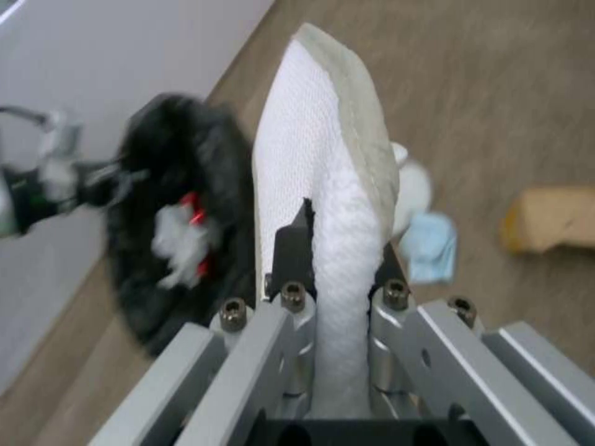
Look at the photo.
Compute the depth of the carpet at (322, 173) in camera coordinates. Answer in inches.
~4.6 inches
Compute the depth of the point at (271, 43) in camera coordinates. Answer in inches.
~40.6 inches
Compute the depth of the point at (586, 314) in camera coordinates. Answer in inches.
~19.4 inches
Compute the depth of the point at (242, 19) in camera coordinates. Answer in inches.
~39.9 inches
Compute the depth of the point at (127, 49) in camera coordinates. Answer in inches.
~29.7 inches
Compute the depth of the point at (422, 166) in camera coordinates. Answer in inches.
~27.0 inches
